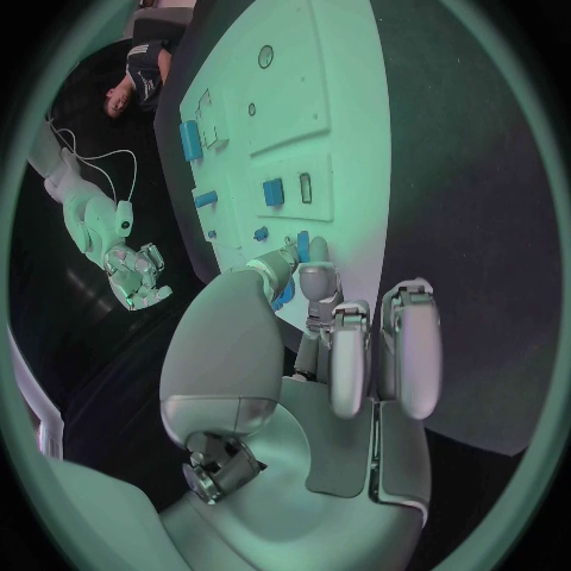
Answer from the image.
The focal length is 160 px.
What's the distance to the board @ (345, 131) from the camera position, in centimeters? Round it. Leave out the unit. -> 11
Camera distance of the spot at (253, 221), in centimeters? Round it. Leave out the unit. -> 24
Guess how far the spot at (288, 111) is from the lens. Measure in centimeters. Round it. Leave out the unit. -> 12
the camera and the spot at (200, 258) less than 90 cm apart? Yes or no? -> yes
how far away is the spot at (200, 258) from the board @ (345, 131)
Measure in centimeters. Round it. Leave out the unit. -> 53
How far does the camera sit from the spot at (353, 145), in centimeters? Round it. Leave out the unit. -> 11
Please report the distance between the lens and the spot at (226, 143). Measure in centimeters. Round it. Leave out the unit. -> 20
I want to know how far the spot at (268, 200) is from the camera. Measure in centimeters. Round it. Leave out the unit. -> 17
